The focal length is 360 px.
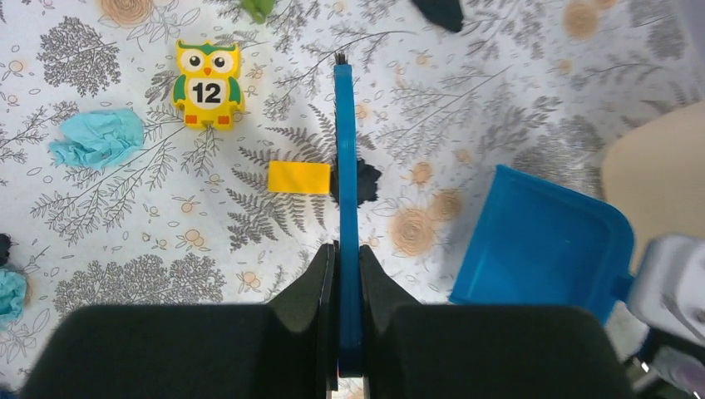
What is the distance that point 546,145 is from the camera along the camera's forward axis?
0.361 meters

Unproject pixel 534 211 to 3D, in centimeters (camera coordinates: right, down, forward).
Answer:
(15.2, 0.7, 30.1)

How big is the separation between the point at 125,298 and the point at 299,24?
27.9 centimetres

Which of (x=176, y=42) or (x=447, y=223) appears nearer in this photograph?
(x=176, y=42)

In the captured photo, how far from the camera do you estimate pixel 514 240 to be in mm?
306

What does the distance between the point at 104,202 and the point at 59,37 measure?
0.446 ft

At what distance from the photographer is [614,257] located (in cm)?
27.7

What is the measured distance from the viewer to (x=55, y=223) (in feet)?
0.938

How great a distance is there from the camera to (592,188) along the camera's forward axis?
37.1 centimetres

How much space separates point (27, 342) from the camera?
284mm

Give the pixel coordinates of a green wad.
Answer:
[258,6]

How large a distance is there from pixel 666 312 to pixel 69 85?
1.350ft

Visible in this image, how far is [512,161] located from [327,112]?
18.9 centimetres

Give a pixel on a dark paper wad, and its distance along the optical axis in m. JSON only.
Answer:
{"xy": [367, 181], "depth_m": 0.310}

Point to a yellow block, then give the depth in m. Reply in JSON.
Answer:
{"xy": [300, 178], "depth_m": 0.294}

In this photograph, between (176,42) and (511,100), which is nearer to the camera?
(176,42)

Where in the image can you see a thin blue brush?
[344,140]

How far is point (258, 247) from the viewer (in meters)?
0.314

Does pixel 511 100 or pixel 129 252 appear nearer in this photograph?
pixel 129 252

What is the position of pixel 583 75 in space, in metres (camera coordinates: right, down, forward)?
(0.238, -0.133, 0.367)

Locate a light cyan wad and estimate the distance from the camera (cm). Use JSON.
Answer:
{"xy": [98, 137], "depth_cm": 27.4}

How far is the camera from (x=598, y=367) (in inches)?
1.21
